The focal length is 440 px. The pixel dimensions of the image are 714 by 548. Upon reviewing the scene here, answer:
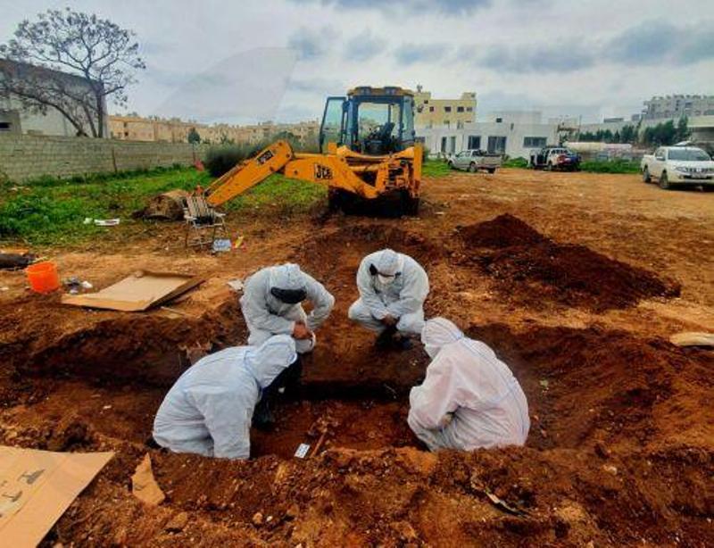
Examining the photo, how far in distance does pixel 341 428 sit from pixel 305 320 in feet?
3.56

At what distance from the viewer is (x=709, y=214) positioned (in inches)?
426

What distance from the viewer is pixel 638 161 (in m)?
28.8

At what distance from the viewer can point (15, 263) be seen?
21.0 ft

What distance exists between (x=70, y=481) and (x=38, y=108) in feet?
75.7

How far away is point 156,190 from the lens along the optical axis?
1381cm

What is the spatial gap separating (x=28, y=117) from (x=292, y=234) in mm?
19884

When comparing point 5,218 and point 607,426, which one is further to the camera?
point 5,218

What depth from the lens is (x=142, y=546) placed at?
6.38ft

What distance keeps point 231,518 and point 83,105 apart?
2382 cm

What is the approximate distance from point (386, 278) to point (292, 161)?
510 cm

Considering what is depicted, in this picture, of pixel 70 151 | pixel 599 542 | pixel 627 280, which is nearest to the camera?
pixel 599 542

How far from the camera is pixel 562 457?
251cm

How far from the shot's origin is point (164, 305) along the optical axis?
16.1 ft

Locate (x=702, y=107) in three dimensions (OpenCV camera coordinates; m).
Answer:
(55.46, -26.69, 70.94)

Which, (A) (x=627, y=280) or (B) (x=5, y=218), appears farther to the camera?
(B) (x=5, y=218)

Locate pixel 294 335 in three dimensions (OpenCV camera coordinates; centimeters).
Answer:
(-56, 54, 391)

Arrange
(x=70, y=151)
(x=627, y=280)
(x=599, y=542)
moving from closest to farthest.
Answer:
(x=599, y=542)
(x=627, y=280)
(x=70, y=151)

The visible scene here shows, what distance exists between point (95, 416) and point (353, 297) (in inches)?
123

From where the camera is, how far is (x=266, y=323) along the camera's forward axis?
387cm

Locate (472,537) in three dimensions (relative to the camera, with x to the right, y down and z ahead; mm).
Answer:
(523, 1194, 2002)

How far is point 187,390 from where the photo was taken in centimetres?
284

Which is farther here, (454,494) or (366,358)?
(366,358)
